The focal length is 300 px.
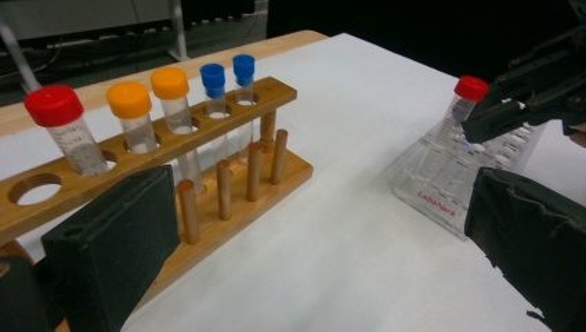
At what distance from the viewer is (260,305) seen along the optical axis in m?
0.210

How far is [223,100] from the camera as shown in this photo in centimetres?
21.6

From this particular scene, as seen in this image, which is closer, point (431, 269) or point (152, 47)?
point (431, 269)

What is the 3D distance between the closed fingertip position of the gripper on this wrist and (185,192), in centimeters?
10.3

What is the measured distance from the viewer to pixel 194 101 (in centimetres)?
39.0

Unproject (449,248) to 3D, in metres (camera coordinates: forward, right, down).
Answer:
(0.265, 0.139, 0.072)

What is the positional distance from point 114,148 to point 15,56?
1.555m

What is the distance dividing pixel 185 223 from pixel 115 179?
0.055 metres

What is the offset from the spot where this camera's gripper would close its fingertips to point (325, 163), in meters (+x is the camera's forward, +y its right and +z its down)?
(0.217, 0.026, -0.010)

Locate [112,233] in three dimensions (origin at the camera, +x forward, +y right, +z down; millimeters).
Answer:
(63, -38, 14)

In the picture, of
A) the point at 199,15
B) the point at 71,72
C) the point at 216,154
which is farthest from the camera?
the point at 199,15

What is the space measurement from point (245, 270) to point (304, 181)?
0.110m

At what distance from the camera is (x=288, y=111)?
1.315 ft

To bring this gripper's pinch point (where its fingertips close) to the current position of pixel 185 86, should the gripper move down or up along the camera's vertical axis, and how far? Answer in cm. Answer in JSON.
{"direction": "up", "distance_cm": 5.6}

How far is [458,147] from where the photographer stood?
258mm

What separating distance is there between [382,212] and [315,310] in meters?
0.118

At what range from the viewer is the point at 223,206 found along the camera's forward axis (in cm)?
22.9

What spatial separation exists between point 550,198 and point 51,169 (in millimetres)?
216

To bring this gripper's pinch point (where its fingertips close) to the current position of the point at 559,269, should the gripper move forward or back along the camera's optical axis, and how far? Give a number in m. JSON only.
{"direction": "back", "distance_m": 0.052}

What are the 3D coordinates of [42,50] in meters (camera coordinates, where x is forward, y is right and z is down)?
(1.641, -1.382, -0.639)

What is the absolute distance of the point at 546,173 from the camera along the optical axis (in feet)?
1.199

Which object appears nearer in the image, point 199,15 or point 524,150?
point 524,150

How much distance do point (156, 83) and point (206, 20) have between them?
2417 mm

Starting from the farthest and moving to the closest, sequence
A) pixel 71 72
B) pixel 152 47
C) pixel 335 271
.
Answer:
pixel 152 47
pixel 71 72
pixel 335 271

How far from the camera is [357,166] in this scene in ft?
1.092

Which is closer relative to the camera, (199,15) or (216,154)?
(216,154)

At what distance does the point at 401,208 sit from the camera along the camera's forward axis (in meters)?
0.295
